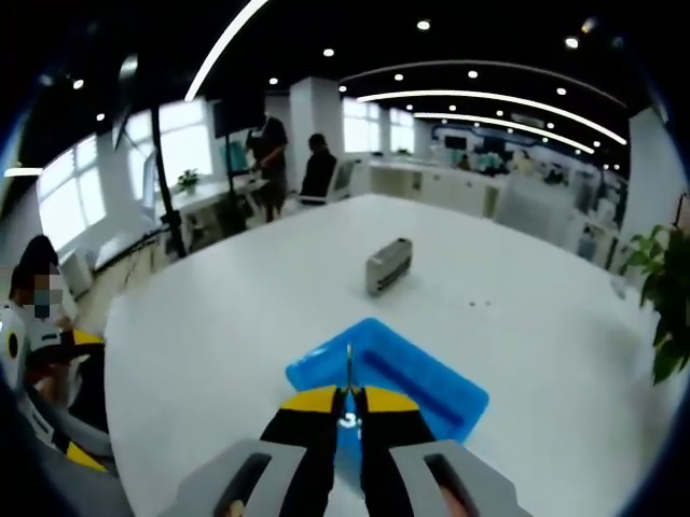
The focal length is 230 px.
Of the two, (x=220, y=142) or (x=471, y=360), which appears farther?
(x=220, y=142)

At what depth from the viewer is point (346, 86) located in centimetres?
348.3

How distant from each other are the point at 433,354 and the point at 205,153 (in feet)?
13.784

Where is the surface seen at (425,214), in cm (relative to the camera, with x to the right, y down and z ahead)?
(28.8, -21.8, 79.8)

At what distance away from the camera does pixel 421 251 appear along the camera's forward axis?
53.7cm

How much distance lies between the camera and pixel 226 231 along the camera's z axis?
8.023 ft

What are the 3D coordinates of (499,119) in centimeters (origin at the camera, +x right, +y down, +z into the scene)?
(339.2, -345.3, 337.9)

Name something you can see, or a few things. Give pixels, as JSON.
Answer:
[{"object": "tweezers", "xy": [348, 372]}]

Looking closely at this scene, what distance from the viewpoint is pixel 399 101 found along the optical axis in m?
4.575

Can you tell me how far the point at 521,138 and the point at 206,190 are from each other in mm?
5909

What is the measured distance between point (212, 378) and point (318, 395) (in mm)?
247

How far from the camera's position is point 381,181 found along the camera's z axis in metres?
2.976

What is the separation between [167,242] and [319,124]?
2.830 meters

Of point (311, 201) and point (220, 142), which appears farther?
point (220, 142)

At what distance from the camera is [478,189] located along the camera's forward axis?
1.930m

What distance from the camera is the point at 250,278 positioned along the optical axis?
458 millimetres

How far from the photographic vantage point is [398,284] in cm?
42.0

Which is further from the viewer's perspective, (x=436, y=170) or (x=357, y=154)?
(x=357, y=154)
